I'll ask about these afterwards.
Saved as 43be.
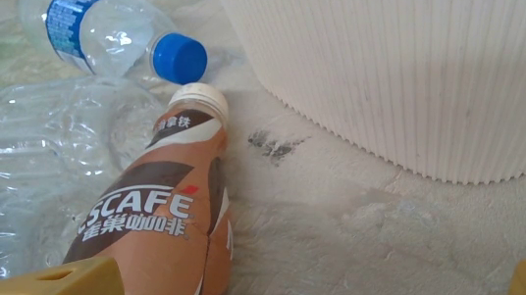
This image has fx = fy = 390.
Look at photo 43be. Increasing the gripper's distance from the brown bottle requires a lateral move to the right.
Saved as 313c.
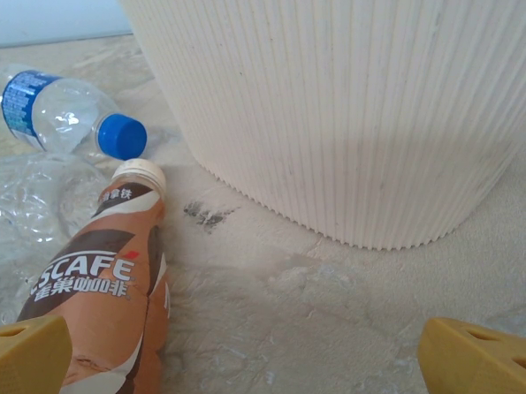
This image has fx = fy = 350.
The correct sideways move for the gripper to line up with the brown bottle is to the left.
